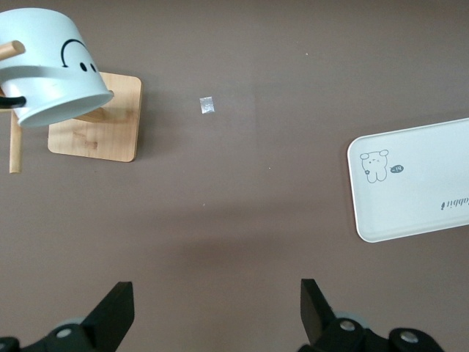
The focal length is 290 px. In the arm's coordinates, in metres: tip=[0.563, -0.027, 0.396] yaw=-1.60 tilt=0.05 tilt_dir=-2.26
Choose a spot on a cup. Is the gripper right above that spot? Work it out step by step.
Cup: pixel (51, 83)
Where the gripper would land: (224, 187)
Gap right in the picture ≈ -0.149 m
Gap up in the picture ≈ 0.140 m
Picture right, in the arm's axes = (cos(yaw), sin(yaw)) = (cos(-1.60), sin(-1.60)) = (-0.029, -1.000)
Picture up, in the arm's axes = (-sin(yaw), cos(yaw)) = (1.000, -0.029)
Move = gap right × picture right + gap up × picture up = -0.149 × (-0.029, -1.000) + 0.140 × (1.000, -0.029) = (0.144, 0.145) m
New position = tip + move = (0.563, -0.027) + (0.144, 0.145) = (0.707, 0.118) m
Distance to move = √(0.144² + 0.145²) = 0.204 m
Lined up (within 0.02 m)? 0.204 ≥ 0.02, so no
